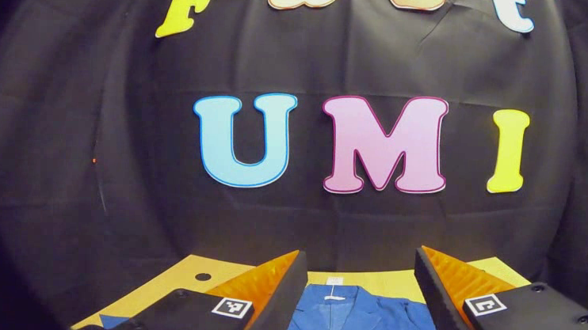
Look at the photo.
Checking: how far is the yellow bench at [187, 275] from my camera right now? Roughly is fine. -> 736 millimeters
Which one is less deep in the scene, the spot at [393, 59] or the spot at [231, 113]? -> the spot at [393, 59]
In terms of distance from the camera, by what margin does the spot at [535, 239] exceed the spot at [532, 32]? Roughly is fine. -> 140 millimeters
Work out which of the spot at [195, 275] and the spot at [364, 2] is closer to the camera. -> the spot at [364, 2]
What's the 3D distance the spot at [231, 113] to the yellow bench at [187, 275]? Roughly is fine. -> 619 millimeters
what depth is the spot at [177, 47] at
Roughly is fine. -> 756 millimeters
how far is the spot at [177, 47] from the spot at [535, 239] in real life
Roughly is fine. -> 1586 millimeters
